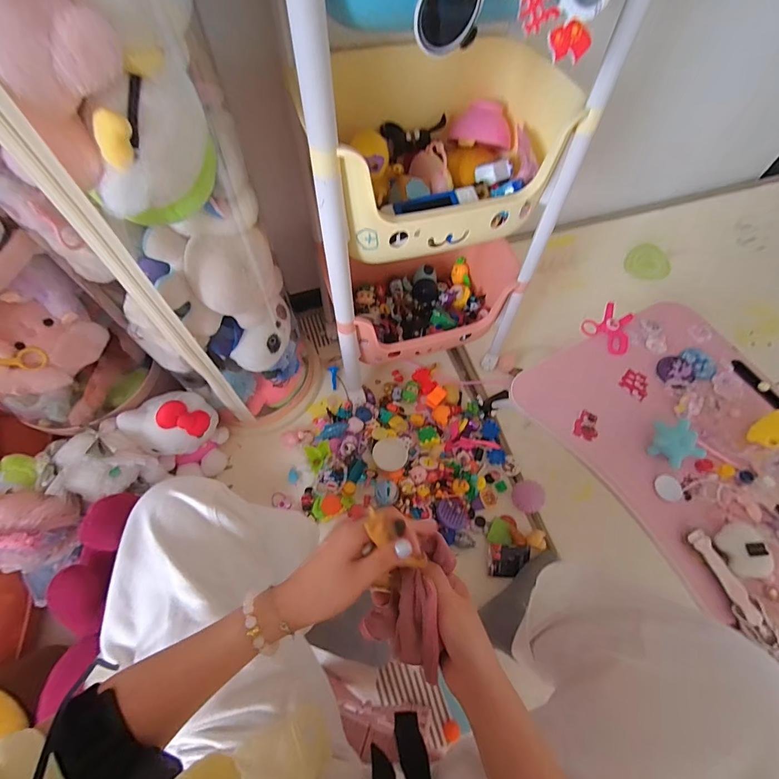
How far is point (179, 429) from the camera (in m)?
0.702
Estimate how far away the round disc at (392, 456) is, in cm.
80.2
